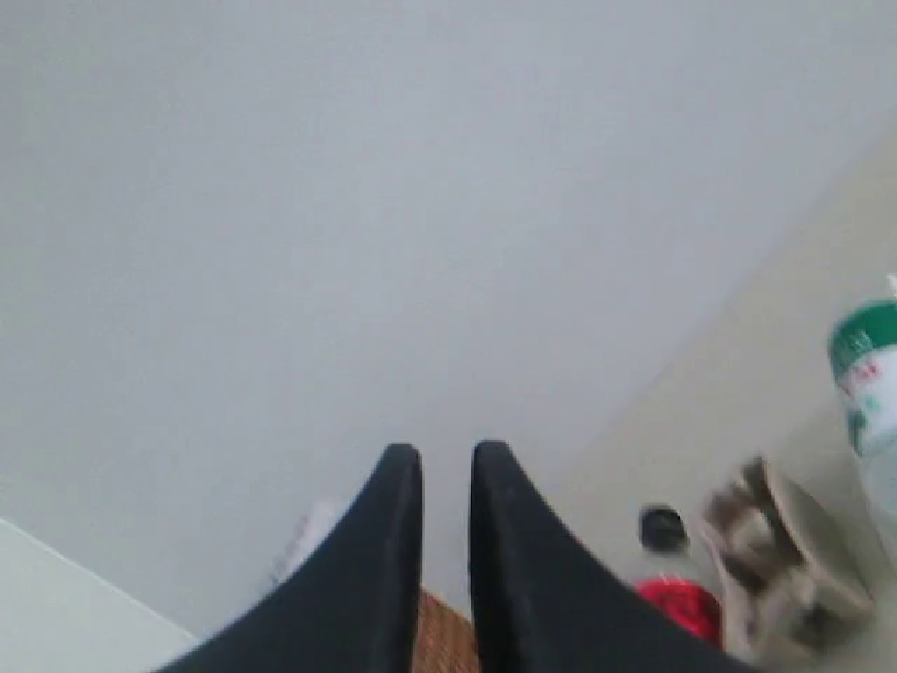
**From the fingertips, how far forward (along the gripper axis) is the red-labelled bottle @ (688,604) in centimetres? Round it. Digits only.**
22

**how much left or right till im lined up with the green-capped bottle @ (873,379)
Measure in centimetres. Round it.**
right: 21

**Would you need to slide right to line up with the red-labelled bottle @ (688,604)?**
Yep

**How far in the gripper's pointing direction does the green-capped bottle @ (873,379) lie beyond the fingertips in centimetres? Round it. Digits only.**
20

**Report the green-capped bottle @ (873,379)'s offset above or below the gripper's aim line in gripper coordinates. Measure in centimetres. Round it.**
down: 8

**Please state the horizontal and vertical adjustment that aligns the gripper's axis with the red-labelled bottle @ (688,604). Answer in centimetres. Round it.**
right: 14 / down: 23

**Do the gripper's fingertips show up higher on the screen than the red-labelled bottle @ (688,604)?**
Yep

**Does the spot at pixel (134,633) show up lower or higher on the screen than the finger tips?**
Lower

